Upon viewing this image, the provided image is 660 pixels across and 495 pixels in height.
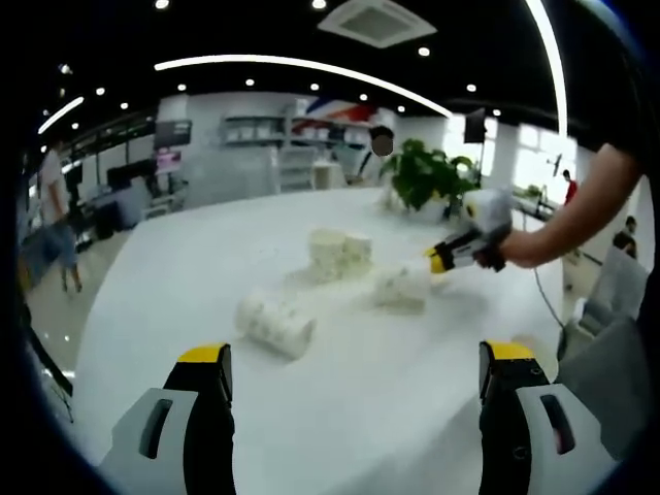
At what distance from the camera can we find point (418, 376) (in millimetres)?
232

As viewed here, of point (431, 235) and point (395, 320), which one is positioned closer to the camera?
point (395, 320)

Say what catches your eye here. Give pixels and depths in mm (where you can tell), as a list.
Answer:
- potted plant (431, 177): 662 mm
- person (57, 217)

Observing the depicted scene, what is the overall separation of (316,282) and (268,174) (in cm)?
83.0

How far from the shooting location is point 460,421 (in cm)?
16.7

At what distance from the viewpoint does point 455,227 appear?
73.8 cm

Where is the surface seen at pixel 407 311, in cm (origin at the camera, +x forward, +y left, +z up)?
(34.6, -9.5, -10.0)

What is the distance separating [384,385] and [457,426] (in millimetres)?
104

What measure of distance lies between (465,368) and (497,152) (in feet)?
18.81

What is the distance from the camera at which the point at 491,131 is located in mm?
3992

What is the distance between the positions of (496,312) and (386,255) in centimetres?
29.0

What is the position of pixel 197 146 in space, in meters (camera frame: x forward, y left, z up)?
(3.498, 3.311, 2.266)

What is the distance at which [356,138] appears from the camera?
5.34 meters

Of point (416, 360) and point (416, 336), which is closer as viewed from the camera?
point (416, 360)

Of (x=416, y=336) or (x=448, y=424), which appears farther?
(x=416, y=336)

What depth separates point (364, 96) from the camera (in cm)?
495.1

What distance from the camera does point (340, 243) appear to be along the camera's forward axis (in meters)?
0.38

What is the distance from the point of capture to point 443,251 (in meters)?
0.35
